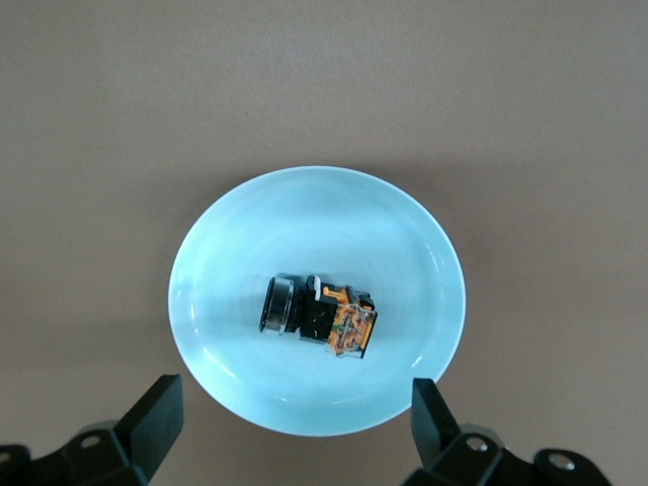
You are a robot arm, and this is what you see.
**Question:** The orange switch at pixel (x=322, y=316) is how far from the camera, in cm? A rough figure will do.
**Answer:** 23 cm.

**Question:** From the camera, how far is the light blue plate at pixel (x=233, y=263), in cm? A rough figure will do.
**Answer:** 25 cm.

**Question:** How far does the camera sit from the point at (x=71, y=256), in cm? A rough figure will do.
**Answer:** 25 cm.

**Question:** distance camera the point at (x=558, y=234)
Answer in cm. A rough figure will do.
**Answer:** 25 cm.

